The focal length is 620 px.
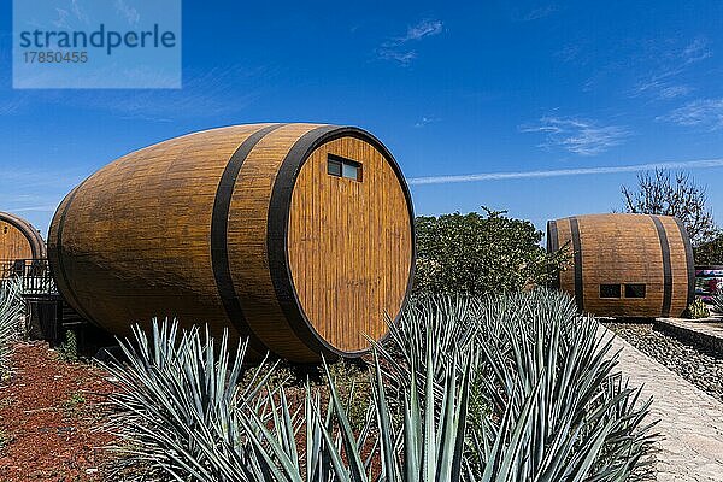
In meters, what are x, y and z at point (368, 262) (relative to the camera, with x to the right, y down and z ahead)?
(0.07, 0.23, 6.81)

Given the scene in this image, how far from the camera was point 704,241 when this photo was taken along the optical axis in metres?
30.2

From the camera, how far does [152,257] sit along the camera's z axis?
5.93m

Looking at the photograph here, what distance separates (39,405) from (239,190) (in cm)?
291

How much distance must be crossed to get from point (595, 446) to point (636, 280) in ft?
41.7

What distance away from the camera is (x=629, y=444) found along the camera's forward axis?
2865mm

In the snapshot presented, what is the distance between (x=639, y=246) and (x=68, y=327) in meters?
11.4

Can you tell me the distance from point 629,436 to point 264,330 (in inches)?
140

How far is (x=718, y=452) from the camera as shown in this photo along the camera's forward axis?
4.55 m

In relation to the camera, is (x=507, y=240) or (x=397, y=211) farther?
(x=507, y=240)

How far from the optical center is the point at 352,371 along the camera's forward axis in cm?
661

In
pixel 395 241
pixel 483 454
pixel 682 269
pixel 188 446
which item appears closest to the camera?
pixel 483 454

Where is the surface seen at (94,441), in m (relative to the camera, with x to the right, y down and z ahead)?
(-2.06, 1.55, 4.75)

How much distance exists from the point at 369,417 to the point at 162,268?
4020 mm

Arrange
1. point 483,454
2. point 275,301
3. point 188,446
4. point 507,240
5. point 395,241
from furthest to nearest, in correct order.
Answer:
1. point 507,240
2. point 395,241
3. point 275,301
4. point 188,446
5. point 483,454

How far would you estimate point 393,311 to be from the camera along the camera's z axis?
24.3 ft

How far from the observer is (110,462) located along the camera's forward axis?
422 centimetres

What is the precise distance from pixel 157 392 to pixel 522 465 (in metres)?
2.63

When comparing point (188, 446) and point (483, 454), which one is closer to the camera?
point (483, 454)

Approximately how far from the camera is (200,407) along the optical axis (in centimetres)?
353

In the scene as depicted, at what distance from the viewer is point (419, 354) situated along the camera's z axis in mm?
4445

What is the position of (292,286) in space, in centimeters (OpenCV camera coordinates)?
(-61, 40, 546)

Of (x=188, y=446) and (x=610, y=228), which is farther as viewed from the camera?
(x=610, y=228)
